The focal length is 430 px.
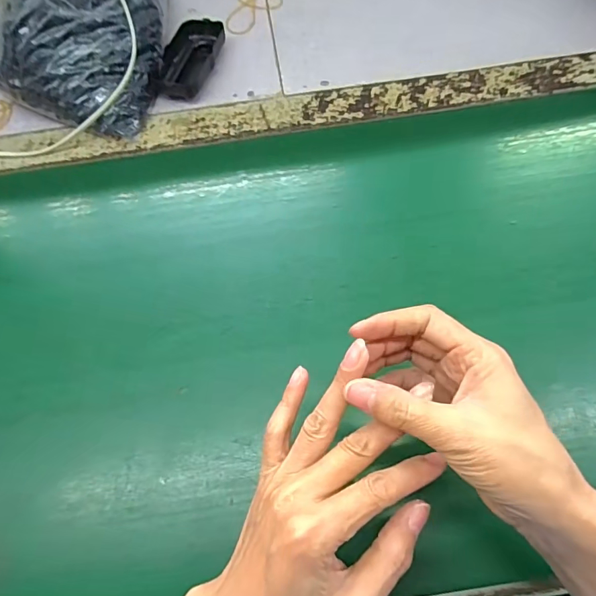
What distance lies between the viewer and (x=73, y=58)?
1.342ft

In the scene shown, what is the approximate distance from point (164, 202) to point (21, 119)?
217 millimetres

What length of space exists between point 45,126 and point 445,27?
18.29 inches

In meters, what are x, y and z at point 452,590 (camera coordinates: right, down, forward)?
(0.099, 0.188, 0.273)

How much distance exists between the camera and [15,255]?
35.7cm

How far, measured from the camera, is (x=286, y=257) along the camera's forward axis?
0.37 meters

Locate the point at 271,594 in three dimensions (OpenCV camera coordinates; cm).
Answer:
(-1.3, 14.0, 20.2)

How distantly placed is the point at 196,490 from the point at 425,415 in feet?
0.58

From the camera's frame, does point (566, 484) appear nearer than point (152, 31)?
Yes

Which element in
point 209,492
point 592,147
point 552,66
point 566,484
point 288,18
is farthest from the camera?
point 288,18

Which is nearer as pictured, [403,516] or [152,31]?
[403,516]

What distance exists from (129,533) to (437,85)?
1.612 feet

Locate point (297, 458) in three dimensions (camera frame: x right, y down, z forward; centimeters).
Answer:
(0.0, 8.8, 23.4)

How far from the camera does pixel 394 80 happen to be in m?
0.46

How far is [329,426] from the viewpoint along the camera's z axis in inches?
9.11

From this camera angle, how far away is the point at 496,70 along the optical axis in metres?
0.46

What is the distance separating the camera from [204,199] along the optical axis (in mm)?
403

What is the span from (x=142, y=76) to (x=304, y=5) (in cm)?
23.0

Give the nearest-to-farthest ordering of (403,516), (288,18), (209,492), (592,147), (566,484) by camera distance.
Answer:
(566,484) < (403,516) < (209,492) < (592,147) < (288,18)

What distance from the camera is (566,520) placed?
0.639 feet

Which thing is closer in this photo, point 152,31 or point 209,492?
point 209,492

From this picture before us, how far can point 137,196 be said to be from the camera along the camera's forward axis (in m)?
0.40
